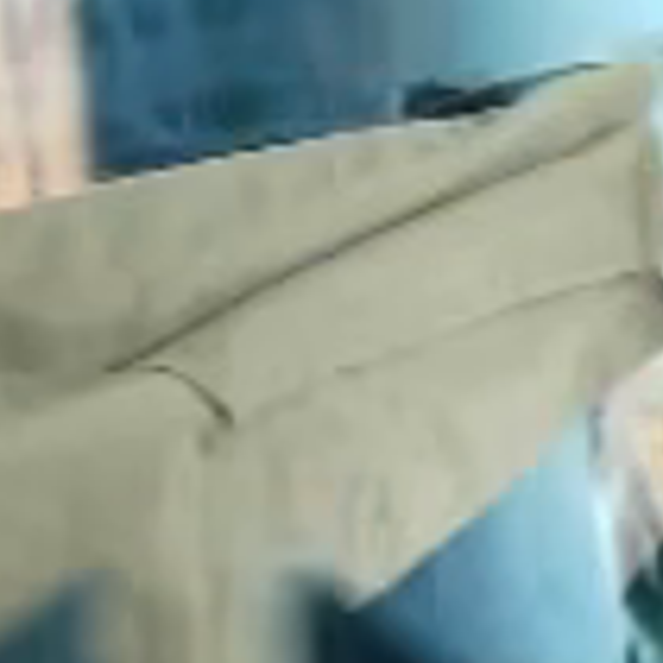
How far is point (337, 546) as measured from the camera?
460 millimetres

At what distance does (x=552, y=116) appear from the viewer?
0.588 meters

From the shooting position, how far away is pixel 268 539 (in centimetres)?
42.0

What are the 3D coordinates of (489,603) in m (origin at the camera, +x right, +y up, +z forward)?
(0.069, -0.120, 0.676)

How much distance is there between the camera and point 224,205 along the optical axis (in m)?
0.405

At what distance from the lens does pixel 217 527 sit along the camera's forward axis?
1.285 ft

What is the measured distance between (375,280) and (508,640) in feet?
0.953

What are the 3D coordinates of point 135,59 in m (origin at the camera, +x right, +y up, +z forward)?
(-0.056, 0.077, 0.432)

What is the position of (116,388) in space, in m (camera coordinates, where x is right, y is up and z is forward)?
(-0.049, -0.013, 0.345)

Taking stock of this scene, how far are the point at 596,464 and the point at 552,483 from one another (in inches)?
2.49

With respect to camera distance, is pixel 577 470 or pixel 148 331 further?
pixel 577 470

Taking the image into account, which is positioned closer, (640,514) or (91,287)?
(91,287)

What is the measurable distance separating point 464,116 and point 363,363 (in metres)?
0.155

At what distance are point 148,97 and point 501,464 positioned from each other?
21.2cm

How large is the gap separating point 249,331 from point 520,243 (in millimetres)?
190

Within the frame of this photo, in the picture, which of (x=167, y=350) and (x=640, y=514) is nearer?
(x=167, y=350)

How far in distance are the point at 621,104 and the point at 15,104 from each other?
33.4cm

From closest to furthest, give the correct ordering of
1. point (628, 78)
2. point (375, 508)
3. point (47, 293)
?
1. point (47, 293)
2. point (375, 508)
3. point (628, 78)

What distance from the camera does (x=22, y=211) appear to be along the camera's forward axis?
0.338 metres

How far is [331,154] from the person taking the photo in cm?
45.1

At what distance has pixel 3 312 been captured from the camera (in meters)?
0.333

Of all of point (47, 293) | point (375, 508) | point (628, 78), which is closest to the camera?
point (47, 293)

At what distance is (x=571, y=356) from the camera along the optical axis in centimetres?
62.8
